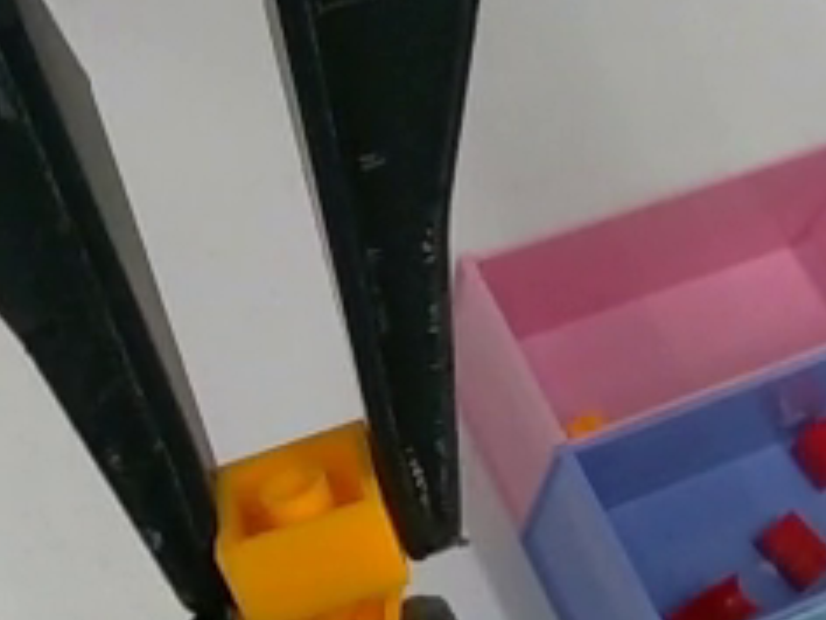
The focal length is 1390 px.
Give your best guess for how wide the orange-yellow brick @ (306, 534) is. [inches] Digits only. 0.6
distance from camera to the orange-yellow brick @ (306, 534) (inches)? Digits only. 5.1
How far does the orange-yellow brick @ (306, 534) sit from the medium blue bin @ (656, 506) (inches)? Digits only. 15.0
